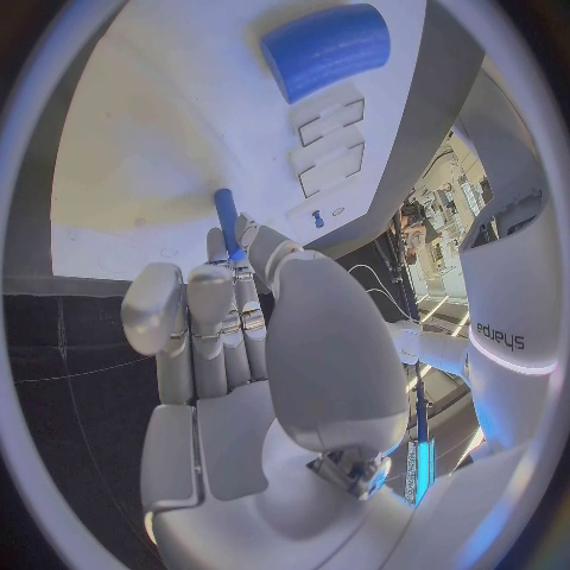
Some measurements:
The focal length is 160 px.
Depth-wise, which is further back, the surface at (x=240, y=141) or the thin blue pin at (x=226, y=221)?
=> the thin blue pin at (x=226, y=221)
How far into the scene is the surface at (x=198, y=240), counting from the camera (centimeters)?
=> 18.8 centimeters
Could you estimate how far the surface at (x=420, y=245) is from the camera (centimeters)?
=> 195.6 centimeters
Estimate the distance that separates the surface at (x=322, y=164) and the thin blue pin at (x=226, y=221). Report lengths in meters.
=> 0.094 meters
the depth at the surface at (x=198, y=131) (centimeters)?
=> 7.9 centimeters
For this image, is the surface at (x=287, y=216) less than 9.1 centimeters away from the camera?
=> no
